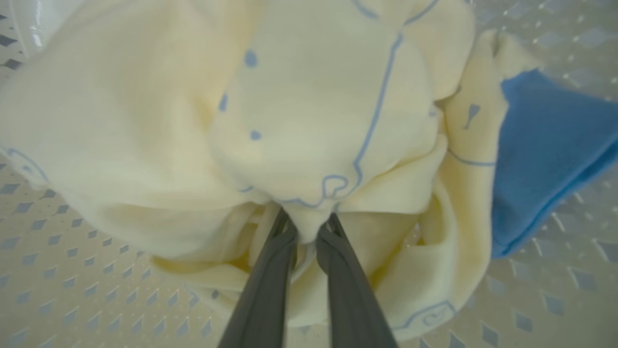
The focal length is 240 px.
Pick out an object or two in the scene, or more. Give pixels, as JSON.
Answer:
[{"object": "cream perforated plastic basket", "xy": [73, 270]}]

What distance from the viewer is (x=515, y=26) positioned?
16.6cm

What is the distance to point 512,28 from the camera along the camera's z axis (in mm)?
166
